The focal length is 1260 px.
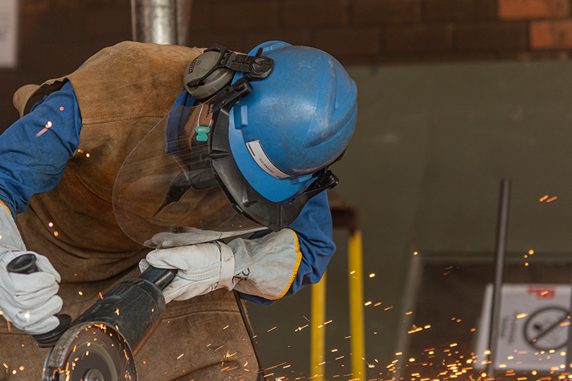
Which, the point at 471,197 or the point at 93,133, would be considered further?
the point at 471,197

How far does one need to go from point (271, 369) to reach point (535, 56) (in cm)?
248

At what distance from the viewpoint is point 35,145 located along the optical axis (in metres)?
2.53

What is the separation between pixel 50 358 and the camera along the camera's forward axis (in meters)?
1.95

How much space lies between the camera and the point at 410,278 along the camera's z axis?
23.2 ft

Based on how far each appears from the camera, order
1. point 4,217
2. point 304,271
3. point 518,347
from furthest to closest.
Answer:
point 518,347 → point 304,271 → point 4,217

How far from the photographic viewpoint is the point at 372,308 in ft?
23.6

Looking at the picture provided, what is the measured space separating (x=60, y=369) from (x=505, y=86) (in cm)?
532

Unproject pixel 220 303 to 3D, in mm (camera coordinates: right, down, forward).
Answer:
(-180, 312, 3475)

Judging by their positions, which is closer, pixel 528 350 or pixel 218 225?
pixel 218 225

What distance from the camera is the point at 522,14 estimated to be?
22.7 ft

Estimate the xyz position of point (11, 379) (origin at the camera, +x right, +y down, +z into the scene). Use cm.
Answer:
(-68, 47, 313)

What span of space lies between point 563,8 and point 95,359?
5318 millimetres

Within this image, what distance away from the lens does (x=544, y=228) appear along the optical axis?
6909 mm

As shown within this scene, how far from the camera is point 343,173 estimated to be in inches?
279

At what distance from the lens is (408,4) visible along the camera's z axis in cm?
699

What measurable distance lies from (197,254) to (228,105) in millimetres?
406

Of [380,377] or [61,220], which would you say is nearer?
[61,220]

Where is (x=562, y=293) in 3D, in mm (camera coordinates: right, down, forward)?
(1488, 552, 6774)

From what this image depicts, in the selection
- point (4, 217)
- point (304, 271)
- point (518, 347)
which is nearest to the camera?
point (4, 217)

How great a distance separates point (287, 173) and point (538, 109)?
4599mm

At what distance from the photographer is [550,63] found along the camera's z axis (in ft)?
22.5

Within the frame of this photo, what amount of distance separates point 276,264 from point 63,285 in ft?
2.43
